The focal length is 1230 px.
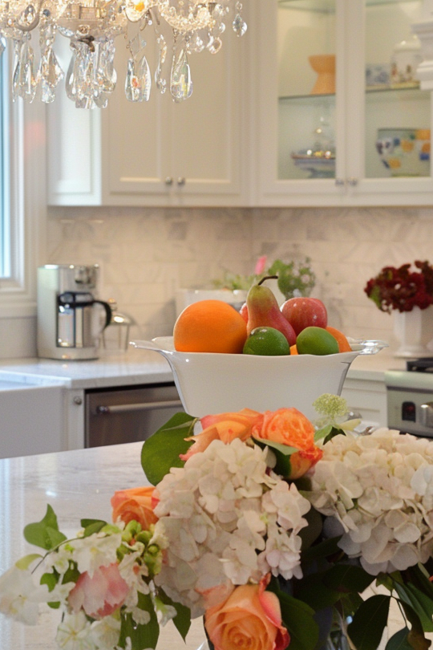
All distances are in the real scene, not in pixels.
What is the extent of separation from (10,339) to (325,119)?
1348 mm

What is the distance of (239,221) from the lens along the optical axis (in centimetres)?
500

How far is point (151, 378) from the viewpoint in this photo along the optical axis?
3.88 metres

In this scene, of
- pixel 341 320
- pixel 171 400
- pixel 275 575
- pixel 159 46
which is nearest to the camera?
pixel 275 575

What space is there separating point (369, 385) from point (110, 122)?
1256 mm

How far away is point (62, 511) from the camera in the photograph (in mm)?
1908

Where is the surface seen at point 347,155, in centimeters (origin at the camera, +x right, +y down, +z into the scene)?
(45, -59, 424)

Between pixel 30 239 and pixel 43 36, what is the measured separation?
2.05 m

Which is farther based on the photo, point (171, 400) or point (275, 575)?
point (171, 400)

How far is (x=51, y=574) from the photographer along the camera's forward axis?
96cm

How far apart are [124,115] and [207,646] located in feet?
10.1

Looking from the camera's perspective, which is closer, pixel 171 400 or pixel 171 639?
pixel 171 639

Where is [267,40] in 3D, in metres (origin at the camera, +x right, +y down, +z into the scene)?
(0.19, -1.05, 4.51)

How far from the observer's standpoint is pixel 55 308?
13.9ft

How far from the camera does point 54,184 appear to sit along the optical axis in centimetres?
436

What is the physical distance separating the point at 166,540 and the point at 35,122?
3.52m

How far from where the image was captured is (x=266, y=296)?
1571mm

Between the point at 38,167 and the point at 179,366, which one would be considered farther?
the point at 38,167

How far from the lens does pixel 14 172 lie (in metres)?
4.32

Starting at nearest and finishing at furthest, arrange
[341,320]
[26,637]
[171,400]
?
[26,637], [171,400], [341,320]

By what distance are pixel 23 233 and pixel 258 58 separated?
1092mm

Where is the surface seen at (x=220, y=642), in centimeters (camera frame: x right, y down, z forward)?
(0, 25, 97)

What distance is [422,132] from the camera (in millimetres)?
3994
